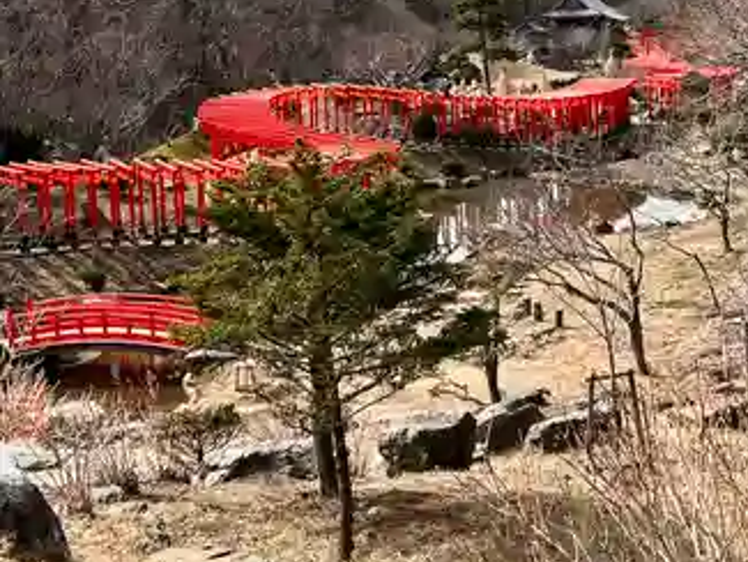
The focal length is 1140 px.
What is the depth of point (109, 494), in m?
12.242
